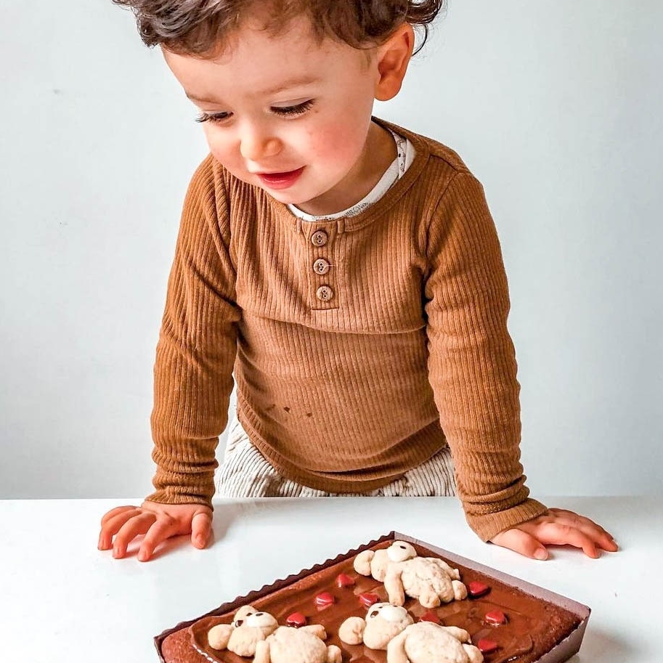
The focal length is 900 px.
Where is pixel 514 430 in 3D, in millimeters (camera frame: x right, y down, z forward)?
(175, 95, 868)

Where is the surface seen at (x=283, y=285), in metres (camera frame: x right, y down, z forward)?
(-0.05, -0.04, 0.89)

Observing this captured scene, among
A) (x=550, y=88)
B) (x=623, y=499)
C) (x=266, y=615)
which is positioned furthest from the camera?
(x=550, y=88)

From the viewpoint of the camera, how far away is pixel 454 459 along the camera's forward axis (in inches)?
34.8

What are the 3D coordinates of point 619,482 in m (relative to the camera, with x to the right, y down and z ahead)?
(0.47, 0.25, 1.48)

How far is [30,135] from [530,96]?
72 cm

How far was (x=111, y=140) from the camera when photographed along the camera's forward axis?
1315mm

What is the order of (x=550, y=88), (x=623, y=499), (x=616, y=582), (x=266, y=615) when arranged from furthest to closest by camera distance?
(x=550, y=88), (x=623, y=499), (x=616, y=582), (x=266, y=615)

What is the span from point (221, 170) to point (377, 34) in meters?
0.26

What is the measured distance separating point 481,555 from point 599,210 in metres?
0.68

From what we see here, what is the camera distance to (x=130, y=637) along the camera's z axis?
657 millimetres

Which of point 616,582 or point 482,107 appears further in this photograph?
point 482,107

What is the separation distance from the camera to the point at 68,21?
1264mm

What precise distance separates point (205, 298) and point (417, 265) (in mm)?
219

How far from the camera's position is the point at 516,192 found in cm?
130

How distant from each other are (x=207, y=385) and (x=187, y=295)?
94mm

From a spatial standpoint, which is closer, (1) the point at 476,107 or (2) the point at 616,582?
(2) the point at 616,582

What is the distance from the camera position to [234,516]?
0.87 metres

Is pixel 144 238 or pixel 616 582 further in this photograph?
pixel 144 238

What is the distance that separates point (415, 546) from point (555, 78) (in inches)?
31.2

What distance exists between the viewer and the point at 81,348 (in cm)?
142

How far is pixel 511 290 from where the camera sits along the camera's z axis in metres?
1.36

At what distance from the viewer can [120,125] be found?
51.5 inches
